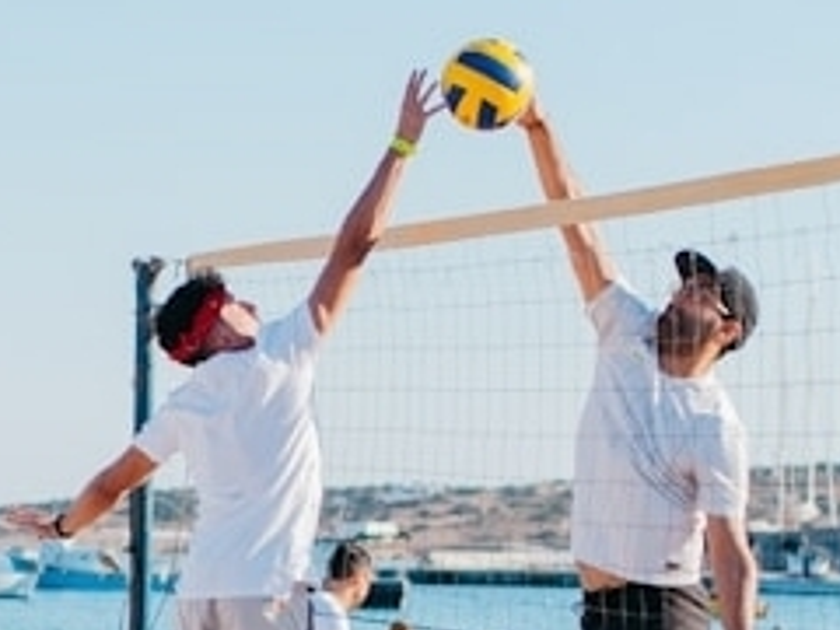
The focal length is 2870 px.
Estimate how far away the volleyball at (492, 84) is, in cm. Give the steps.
Opposite edges: (439, 84), (534, 84)
Real size ~ 21.9 cm
Size in pixels = 534 - 439 = 95 px
Distance = focal length * real size / size in pixels = 2870 * 21.9 / 95 = 661.6 cm
